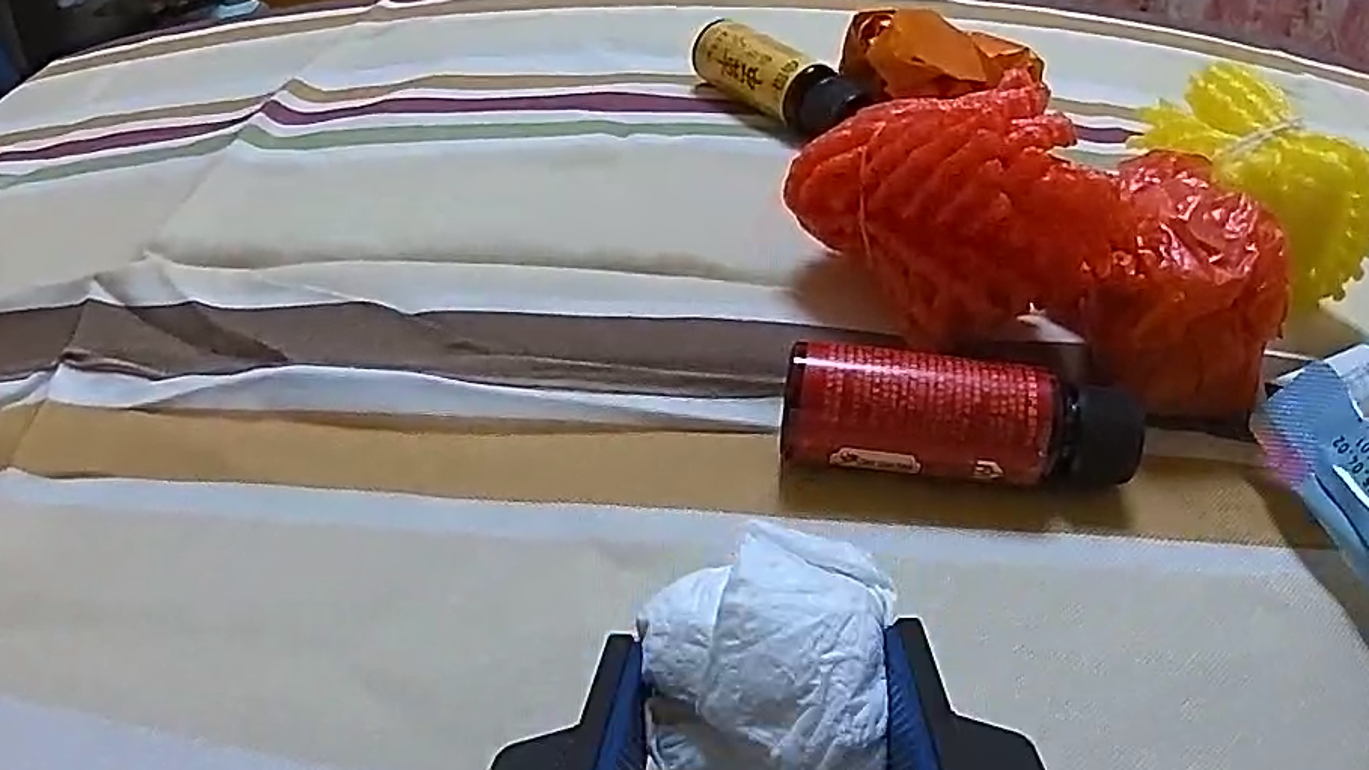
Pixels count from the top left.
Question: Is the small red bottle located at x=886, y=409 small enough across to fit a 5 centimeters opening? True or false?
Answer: True.

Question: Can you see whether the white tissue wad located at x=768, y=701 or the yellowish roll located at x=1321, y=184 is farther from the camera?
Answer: Of the white tissue wad located at x=768, y=701 and the yellowish roll located at x=1321, y=184, the one sitting further away is the yellowish roll.

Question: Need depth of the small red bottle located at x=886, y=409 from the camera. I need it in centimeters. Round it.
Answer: Measured from the camera, the small red bottle located at x=886, y=409 is 17 centimeters away.

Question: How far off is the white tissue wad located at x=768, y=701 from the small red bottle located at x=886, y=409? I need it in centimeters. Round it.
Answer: The 3D distance between the small red bottle located at x=886, y=409 and the white tissue wad located at x=768, y=701 comes to 8 centimeters.

